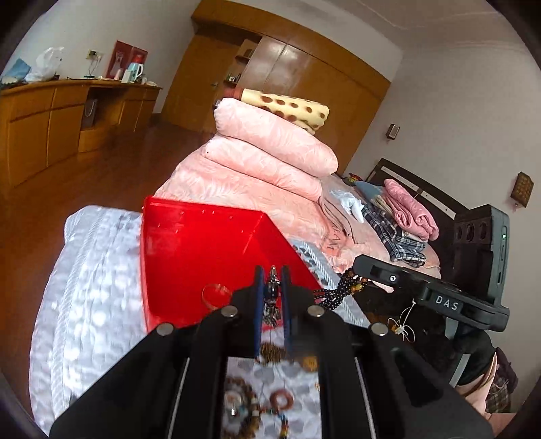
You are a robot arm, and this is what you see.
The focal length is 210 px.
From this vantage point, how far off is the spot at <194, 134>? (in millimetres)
I'd say 3173 mm.
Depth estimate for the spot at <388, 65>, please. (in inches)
That's 100.6 in.
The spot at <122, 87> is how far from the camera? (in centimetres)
Looks like 124.8 cm.
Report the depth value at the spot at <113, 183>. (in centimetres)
113.8 cm, roughly.
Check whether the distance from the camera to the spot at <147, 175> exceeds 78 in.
No.
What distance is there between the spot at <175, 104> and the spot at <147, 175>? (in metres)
Somewhere around 2.605 m.
